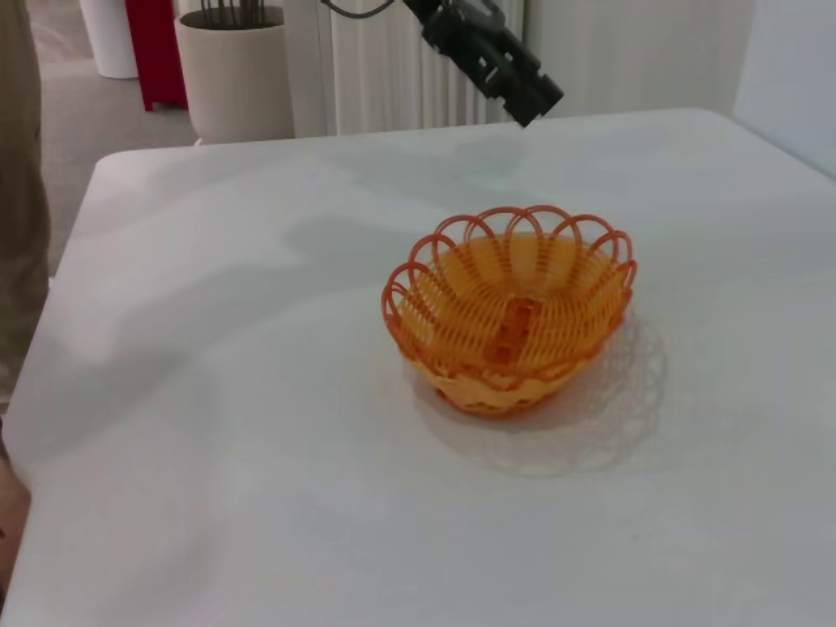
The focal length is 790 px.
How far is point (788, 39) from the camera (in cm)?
67.5
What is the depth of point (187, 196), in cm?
61.8
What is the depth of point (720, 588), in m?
0.304
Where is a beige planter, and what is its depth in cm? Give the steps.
Pixel: (237, 64)
Edge pixels: (184, 80), (286, 70)
Apparent size = sqrt((286 - 184)^2 + (80 - 70)^2) = 102 px
True size: about 28.0 cm
Distance from the camera = focal length * true size / apparent size = 790 * 28.0 / 102 = 216.9 cm
